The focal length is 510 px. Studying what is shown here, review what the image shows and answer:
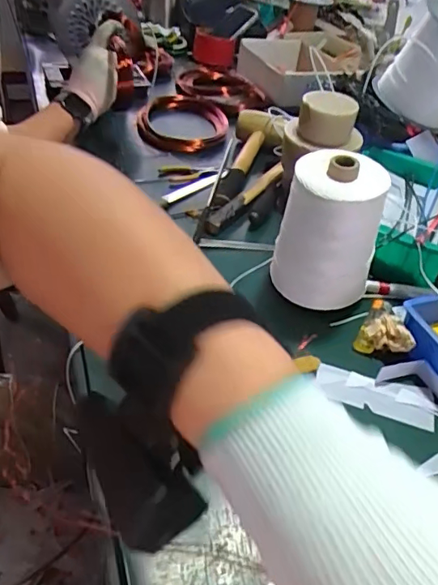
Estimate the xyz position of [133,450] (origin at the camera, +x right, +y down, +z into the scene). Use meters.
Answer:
(-0.035, 0.064, 0.207)

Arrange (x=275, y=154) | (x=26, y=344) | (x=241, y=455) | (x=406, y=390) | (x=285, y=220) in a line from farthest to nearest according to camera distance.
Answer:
(x=26, y=344) > (x=275, y=154) > (x=285, y=220) > (x=406, y=390) > (x=241, y=455)

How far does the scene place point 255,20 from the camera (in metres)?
1.160

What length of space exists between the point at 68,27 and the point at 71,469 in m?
0.843

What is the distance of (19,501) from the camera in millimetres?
1029

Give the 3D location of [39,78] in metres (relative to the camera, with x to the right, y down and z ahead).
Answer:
(-0.387, -0.460, 1.094)

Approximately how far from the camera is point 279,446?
0.156m

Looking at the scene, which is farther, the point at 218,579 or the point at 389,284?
the point at 389,284

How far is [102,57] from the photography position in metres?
0.843

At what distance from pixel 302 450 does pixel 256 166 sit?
30.10 inches

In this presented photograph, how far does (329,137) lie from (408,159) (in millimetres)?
157

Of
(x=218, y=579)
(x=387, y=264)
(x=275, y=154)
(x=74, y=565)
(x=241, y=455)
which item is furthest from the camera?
(x=74, y=565)

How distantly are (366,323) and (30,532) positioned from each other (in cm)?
78.8

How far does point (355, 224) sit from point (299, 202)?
0.221 ft

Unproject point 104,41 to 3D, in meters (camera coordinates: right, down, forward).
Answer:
(-0.196, -0.430, 0.872)

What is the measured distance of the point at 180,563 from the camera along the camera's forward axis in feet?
1.249

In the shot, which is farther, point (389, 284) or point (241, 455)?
point (389, 284)

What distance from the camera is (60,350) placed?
1.496 m

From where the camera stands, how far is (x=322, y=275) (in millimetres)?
571

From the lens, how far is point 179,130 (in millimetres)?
1021

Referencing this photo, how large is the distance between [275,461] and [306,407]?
2.2cm

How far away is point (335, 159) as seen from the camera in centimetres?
53.4

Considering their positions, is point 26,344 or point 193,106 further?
point 26,344
